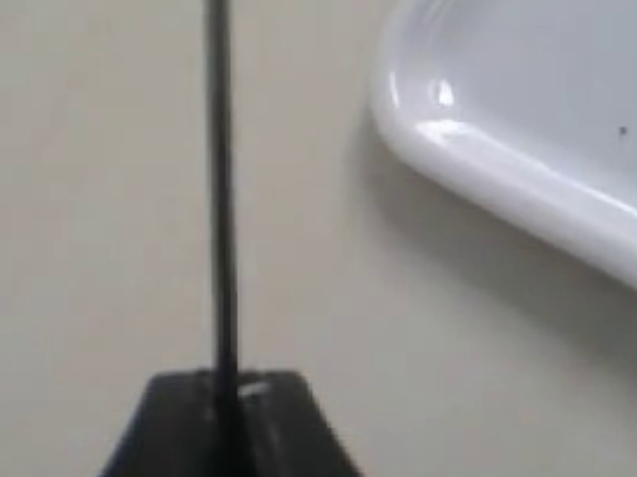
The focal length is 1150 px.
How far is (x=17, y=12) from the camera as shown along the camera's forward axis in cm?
36.5

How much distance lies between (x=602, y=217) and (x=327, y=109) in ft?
0.257

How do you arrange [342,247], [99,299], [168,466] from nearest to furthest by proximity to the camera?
1. [168,466]
2. [342,247]
3. [99,299]

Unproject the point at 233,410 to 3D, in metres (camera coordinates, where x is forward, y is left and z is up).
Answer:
(0.106, 0.008, -0.016)

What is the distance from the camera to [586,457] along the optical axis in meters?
0.213

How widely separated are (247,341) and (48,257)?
0.253 feet

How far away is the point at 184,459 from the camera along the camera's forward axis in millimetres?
97

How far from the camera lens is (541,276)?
0.230m

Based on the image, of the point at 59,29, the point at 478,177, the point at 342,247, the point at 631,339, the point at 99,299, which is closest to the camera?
the point at 631,339

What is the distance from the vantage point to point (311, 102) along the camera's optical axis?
0.918ft

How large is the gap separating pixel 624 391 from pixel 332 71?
10.6 centimetres

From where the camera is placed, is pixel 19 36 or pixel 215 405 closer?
pixel 215 405

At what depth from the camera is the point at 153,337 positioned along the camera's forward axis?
27.9 cm

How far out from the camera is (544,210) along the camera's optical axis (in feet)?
0.749

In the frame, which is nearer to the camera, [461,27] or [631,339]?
[631,339]

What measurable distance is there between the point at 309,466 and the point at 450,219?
0.505 ft

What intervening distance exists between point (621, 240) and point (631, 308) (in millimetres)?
12

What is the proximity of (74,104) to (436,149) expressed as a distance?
0.130 metres

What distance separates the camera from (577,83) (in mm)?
241

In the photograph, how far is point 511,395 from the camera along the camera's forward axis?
0.225m

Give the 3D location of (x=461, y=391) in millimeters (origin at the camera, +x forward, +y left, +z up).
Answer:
(230, -27, -29)

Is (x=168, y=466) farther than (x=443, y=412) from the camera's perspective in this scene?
No

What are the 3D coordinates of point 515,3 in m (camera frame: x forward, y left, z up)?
(0.257, -0.043, 0.052)
